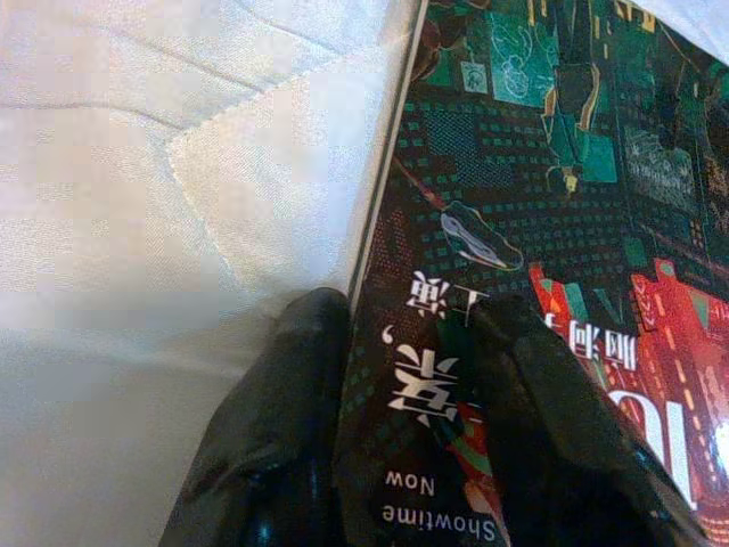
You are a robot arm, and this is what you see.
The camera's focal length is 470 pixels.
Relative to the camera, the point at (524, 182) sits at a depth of 12.1 cm.
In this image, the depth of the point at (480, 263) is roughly 11.0 cm.
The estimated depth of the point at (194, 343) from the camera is 8.9 cm.
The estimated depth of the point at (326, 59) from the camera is 10.7 cm.
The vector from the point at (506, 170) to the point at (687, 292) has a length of 6.8 cm.
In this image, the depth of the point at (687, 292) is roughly 13.5 cm.
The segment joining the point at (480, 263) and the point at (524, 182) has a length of 2.8 cm.
